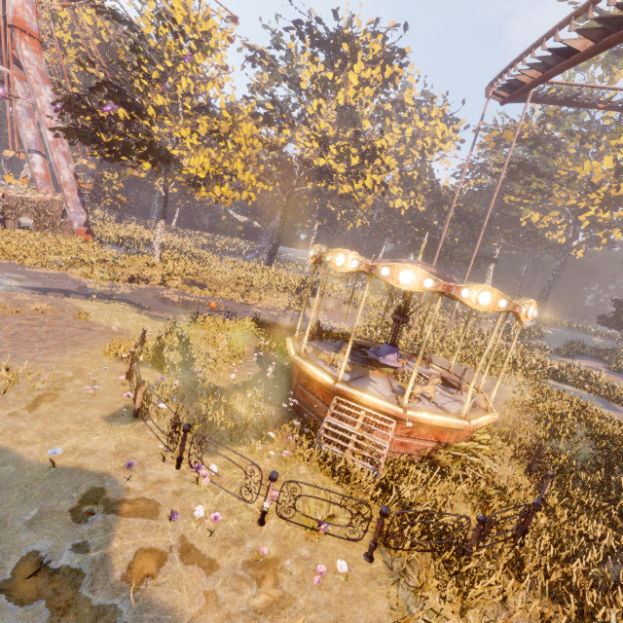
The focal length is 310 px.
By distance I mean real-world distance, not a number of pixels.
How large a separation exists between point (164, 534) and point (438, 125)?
2578 inches

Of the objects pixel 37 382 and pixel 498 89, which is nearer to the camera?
pixel 37 382

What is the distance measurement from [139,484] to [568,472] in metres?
12.8

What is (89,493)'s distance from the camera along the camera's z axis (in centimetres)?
528

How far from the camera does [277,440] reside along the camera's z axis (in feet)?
27.9

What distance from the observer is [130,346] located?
10516mm

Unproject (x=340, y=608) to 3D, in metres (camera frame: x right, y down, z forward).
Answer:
(0.42, 4.35, 4.55)

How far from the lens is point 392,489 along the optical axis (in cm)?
692

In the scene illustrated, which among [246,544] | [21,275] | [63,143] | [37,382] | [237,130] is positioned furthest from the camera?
[63,143]

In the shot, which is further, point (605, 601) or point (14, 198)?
point (14, 198)

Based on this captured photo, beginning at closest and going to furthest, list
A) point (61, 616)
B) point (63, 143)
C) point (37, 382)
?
point (61, 616)
point (37, 382)
point (63, 143)

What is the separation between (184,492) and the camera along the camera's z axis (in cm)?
575

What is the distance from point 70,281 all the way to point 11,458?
55.0 feet

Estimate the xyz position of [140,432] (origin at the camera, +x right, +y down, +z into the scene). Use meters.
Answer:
(-3.81, 2.70, 6.95)

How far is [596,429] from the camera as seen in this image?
1217 centimetres

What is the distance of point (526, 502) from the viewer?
8.71 m

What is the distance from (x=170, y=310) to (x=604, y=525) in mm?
20128

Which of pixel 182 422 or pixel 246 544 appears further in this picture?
pixel 182 422

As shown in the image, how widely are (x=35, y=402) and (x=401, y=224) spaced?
60.1 meters

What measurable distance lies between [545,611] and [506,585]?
665 mm

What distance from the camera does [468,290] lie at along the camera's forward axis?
7.83 m

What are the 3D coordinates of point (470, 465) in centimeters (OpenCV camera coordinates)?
(481, 466, 941)

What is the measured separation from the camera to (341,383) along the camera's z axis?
934 cm
